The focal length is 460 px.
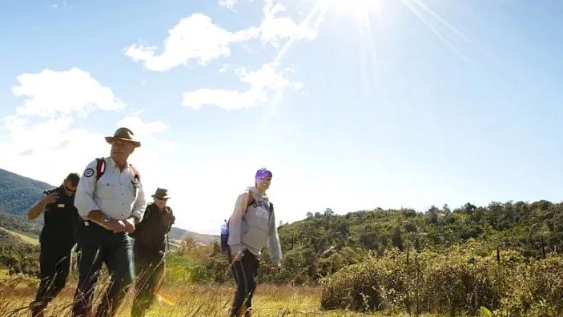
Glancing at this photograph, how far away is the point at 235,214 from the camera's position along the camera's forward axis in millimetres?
5281

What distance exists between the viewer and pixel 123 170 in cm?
451

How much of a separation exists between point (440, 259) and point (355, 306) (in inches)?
86.5

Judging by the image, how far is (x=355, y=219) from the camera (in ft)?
259

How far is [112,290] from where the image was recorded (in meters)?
4.13

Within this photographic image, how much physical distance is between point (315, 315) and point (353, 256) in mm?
3428

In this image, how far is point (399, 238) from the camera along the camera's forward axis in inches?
2136

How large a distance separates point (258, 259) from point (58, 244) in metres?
2.25

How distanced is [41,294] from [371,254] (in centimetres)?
933

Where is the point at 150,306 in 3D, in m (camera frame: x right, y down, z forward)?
(-1.67, 1.88, 5.66)

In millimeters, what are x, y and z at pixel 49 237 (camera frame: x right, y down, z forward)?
(-2557, 870, 4857)

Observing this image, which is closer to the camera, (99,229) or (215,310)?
(215,310)

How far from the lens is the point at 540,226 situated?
44.1 m

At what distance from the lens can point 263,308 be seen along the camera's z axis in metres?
10.4

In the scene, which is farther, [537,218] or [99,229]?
[537,218]

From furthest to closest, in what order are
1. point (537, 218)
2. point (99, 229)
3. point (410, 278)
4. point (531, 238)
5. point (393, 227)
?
point (393, 227), point (537, 218), point (531, 238), point (410, 278), point (99, 229)

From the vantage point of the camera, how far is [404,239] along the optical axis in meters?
51.8

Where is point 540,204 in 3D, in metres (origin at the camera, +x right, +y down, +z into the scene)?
(30.31, 5.62, 57.20)

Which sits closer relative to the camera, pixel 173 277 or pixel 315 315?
pixel 315 315

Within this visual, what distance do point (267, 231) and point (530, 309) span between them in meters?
5.29

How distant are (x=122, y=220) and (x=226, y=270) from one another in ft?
3.65

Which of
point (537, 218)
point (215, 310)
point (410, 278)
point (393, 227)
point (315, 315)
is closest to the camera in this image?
point (215, 310)

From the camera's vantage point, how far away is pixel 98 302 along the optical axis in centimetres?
322
